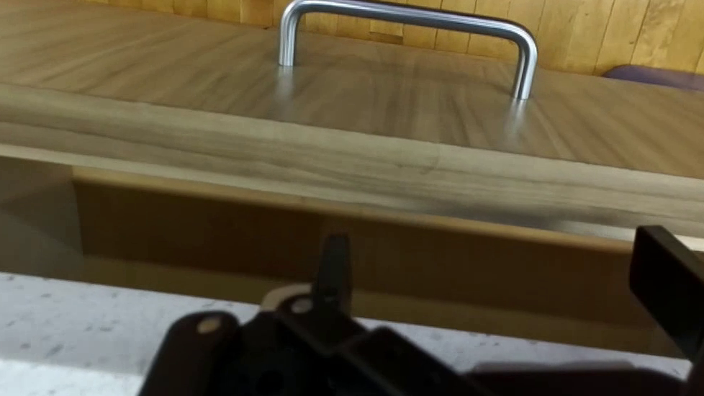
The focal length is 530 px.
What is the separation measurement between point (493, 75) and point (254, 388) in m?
0.197

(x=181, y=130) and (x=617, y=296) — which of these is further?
(x=617, y=296)

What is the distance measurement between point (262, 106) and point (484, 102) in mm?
89

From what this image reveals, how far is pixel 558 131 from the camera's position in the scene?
0.600 ft

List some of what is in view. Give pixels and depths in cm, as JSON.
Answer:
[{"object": "metal handle", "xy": [409, 14], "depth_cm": 21.0}]

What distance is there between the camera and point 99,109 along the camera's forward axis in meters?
0.166

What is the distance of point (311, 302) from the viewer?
11.5 cm

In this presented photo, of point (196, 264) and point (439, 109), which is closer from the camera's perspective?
point (439, 109)

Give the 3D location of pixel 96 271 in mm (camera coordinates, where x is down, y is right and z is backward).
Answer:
(43, -149, -320)

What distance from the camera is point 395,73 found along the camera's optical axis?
0.234m

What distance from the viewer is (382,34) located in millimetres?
919

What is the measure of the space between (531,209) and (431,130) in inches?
1.62

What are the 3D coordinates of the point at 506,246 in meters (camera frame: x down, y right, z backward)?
(0.027, 0.086, -0.289)

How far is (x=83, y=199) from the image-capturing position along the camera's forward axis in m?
0.305

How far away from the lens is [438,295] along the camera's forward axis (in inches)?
11.97

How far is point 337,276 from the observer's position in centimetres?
12.8

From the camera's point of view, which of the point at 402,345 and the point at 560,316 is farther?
the point at 560,316
